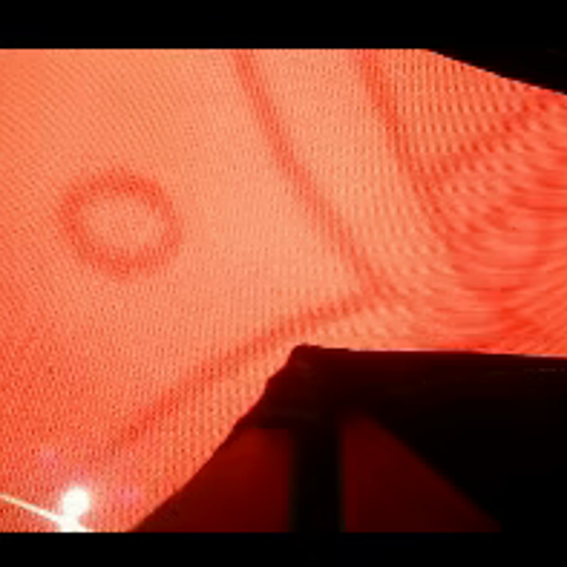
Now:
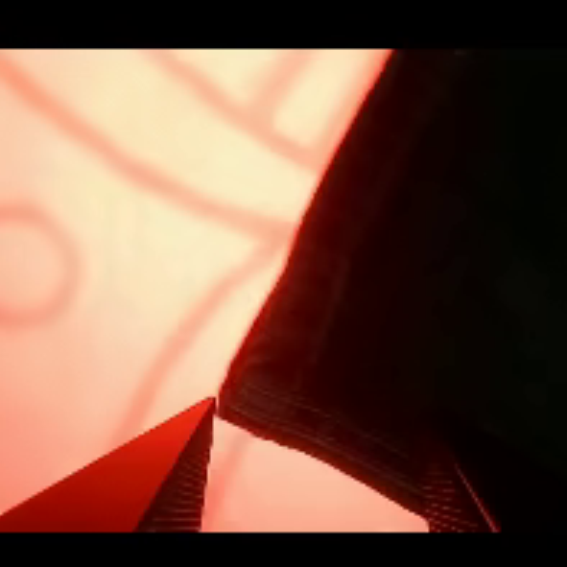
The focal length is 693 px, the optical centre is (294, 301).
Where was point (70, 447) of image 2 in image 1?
out of view
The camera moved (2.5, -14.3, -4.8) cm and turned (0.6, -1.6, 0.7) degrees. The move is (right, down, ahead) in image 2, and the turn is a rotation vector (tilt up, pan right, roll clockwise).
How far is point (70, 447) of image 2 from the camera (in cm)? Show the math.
Match in image 1: out of view, so can't triangulate
Depth by eye ~ 20.7 cm
